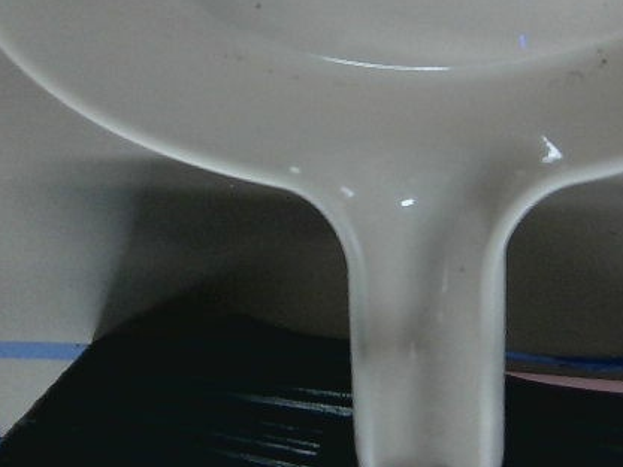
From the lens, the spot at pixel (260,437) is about 9.3 inches away.
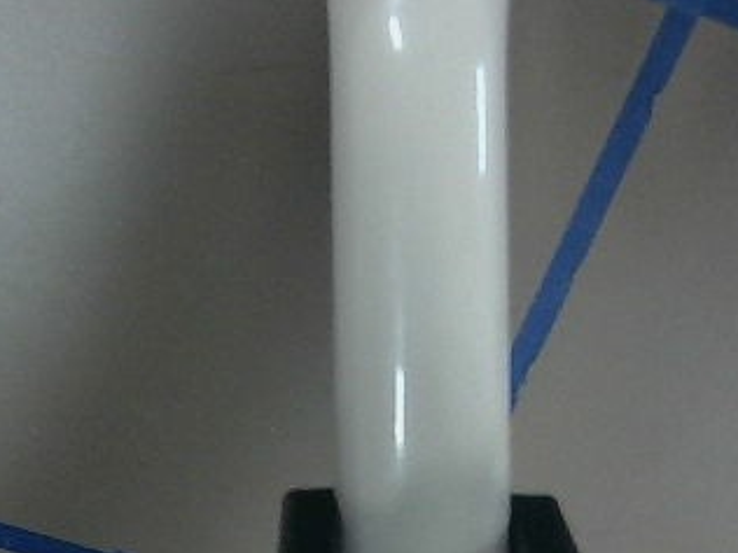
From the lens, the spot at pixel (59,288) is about 13.3 inches away.
